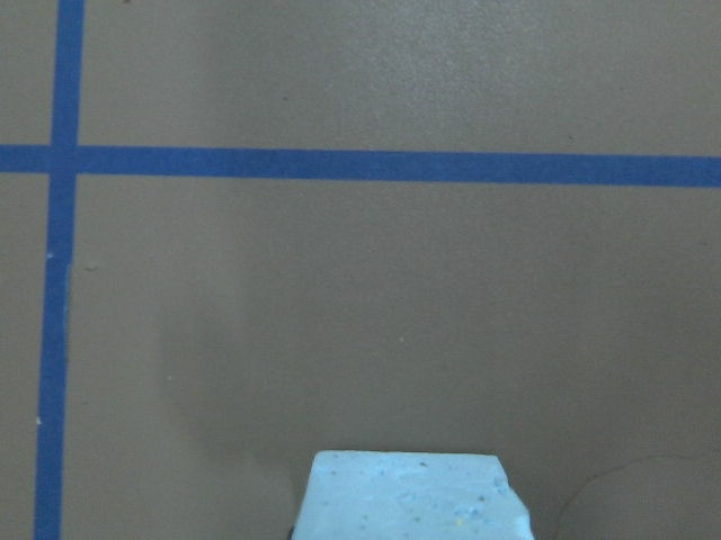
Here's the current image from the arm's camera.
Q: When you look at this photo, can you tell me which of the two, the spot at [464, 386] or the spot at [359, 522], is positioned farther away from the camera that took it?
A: spot at [464, 386]
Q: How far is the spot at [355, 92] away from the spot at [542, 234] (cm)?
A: 8.0
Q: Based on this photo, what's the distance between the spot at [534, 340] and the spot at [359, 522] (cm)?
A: 8.4
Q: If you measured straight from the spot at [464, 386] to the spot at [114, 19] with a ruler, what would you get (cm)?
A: 17.8
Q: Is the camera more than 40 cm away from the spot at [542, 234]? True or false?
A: False
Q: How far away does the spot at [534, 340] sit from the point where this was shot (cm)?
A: 17.4
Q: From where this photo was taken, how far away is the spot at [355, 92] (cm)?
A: 17.9
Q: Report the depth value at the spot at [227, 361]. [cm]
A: 18.0
